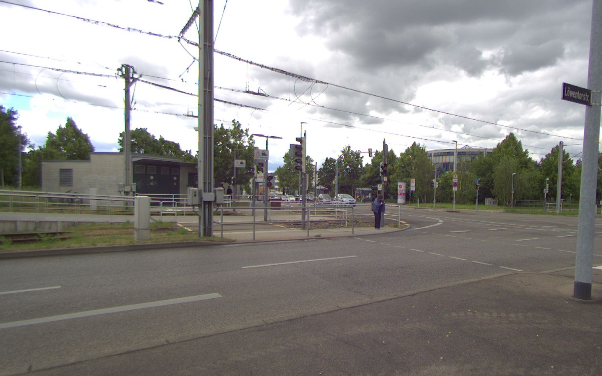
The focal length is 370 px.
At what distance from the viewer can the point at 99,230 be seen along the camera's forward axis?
12.9m

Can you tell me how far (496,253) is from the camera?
912cm

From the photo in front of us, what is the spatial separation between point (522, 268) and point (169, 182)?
29129mm

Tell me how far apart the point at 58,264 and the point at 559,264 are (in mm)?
10177

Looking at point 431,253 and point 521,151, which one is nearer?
point 431,253

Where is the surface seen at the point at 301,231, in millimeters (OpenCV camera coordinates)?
(43, 1497, 13145)

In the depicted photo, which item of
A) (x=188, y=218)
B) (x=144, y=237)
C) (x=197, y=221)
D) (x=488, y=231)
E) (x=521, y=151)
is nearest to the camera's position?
(x=144, y=237)

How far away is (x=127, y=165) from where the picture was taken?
22892 millimetres

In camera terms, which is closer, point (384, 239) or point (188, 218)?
point (384, 239)

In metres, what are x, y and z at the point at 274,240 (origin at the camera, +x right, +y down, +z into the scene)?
(-0.77, 1.51, 10.90)

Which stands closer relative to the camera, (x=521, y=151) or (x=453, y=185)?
(x=453, y=185)

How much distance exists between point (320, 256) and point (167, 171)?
25668mm

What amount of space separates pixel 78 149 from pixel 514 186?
57631 mm

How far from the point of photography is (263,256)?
8.29 m

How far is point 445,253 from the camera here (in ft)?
29.4

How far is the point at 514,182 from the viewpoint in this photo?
5316 centimetres

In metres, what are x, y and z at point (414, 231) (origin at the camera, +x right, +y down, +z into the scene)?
(4.40, 1.64, 13.87)

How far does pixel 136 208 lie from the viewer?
10318mm

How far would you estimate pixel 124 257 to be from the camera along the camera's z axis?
806cm

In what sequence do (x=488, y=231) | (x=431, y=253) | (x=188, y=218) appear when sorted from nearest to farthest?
(x=431, y=253), (x=488, y=231), (x=188, y=218)

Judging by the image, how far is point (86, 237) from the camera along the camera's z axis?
34.3 feet

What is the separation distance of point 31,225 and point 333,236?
36.5 feet

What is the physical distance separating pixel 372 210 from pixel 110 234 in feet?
32.5
